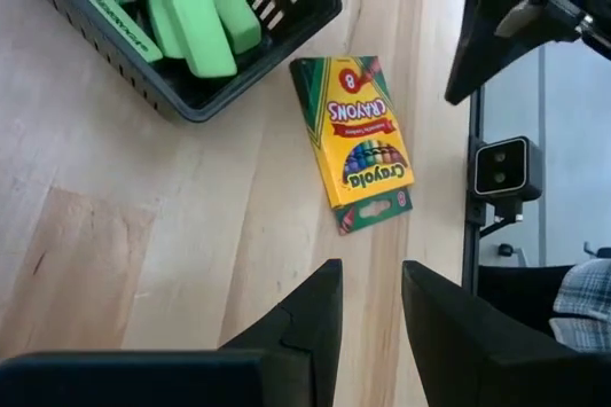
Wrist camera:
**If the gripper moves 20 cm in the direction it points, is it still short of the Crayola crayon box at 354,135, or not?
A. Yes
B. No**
B

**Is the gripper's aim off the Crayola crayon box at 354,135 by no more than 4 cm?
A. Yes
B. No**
A

